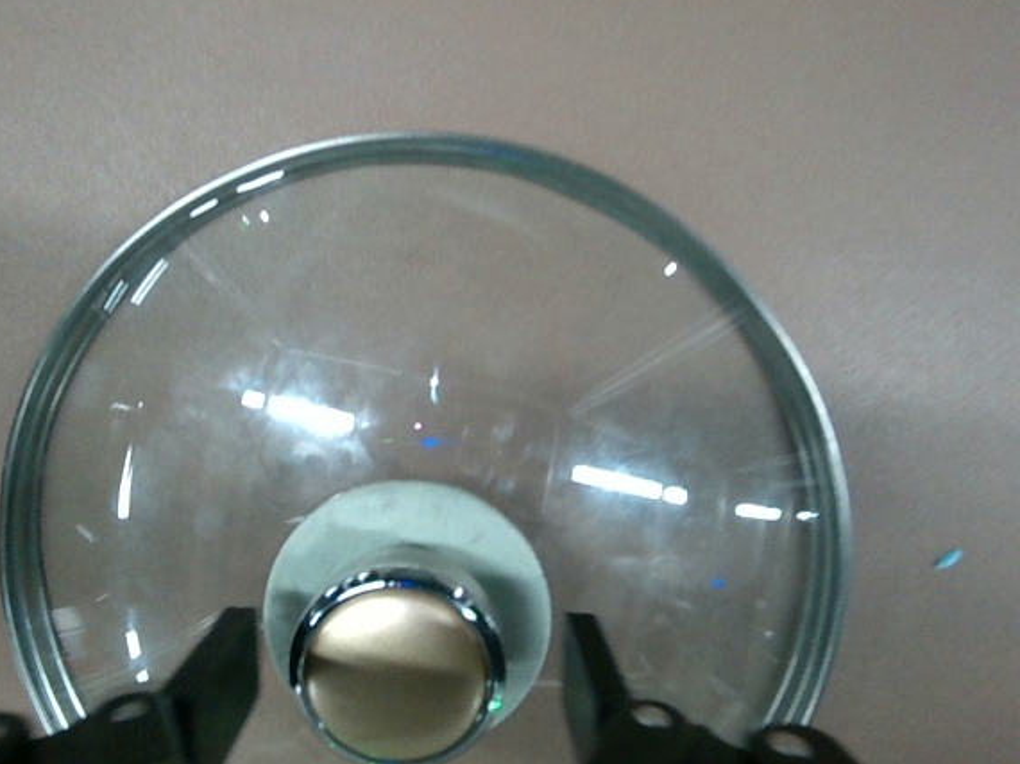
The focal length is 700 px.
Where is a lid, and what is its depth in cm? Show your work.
Location: (466, 326)
Endpoints: (4, 477), (841, 477)
Size in pixels = 841 - 4 = 837 px
Actual size ≈ 24.3 cm
Depth = focal length × actual size / size in pixels = 700 × 24.3 / 837 = 20.3 cm
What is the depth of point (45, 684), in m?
0.206
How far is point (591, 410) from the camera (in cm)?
19.9
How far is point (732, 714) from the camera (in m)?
0.208
